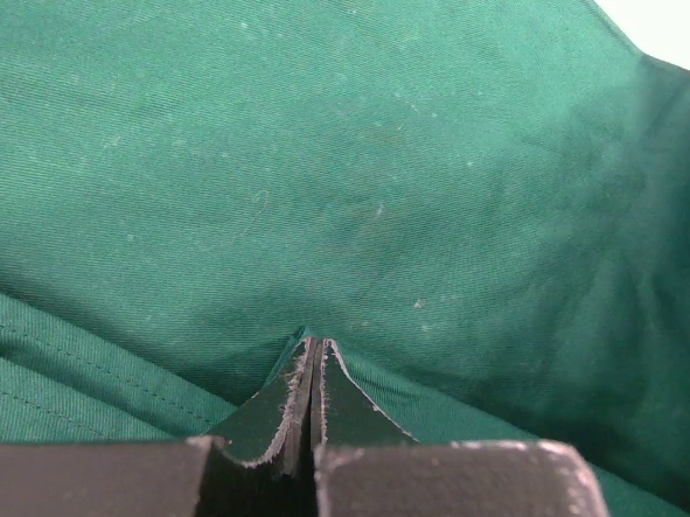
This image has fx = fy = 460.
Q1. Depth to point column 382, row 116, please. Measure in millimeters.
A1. Close to 162 mm.

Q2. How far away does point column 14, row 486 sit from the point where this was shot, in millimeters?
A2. Around 31 mm.

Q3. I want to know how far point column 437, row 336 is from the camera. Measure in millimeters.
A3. Close to 162 mm.

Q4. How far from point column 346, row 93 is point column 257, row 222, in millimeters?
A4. My estimate is 56 mm.

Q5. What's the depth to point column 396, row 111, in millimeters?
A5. Point column 396, row 111 sits about 165 mm away.

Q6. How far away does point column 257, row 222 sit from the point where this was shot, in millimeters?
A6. Around 143 mm.

